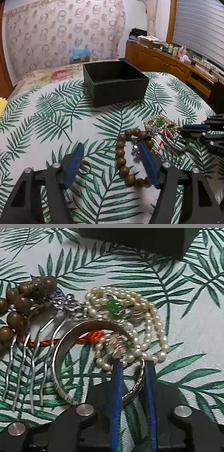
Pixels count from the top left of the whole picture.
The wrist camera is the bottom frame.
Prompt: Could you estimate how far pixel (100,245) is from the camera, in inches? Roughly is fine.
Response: 9 inches

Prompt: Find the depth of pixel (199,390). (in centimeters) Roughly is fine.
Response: 13 centimeters

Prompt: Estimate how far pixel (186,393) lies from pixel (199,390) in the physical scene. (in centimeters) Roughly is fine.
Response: 1 centimeter

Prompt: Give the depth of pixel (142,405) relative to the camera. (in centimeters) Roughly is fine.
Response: 13 centimeters

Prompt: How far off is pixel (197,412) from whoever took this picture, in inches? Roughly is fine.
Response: 3 inches

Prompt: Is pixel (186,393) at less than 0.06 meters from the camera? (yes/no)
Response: No

